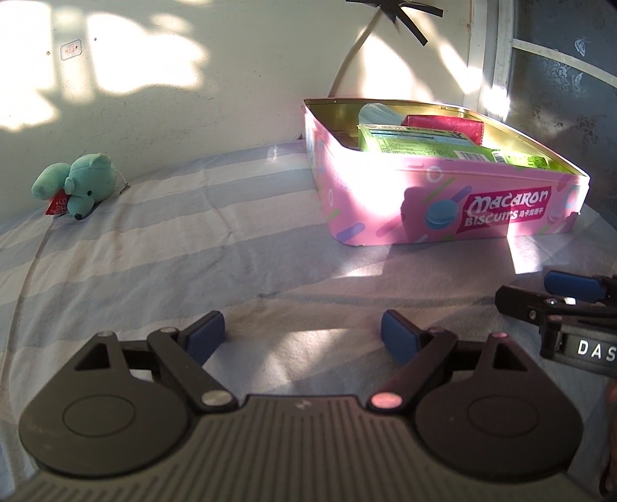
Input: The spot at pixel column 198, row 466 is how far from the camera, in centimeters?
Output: The depth is 4.0 cm.
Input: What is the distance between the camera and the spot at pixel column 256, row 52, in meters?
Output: The depth is 0.331 m.
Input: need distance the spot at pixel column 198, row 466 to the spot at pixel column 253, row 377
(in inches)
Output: Looks like 3.7 in.
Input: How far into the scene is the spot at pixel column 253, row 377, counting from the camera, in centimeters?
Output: 13.0 cm.
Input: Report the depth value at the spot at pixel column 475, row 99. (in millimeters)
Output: Approximately 495 mm.
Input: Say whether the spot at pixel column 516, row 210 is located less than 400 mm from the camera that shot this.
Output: Yes
